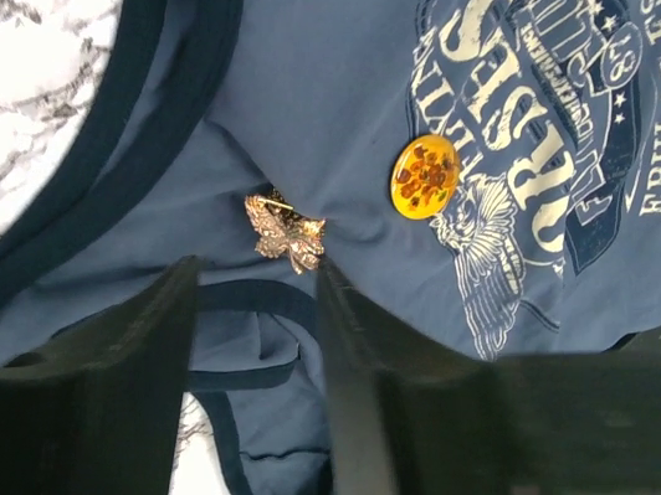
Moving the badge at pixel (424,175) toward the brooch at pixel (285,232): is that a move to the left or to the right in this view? left
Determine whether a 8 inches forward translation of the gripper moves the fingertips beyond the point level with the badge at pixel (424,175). yes
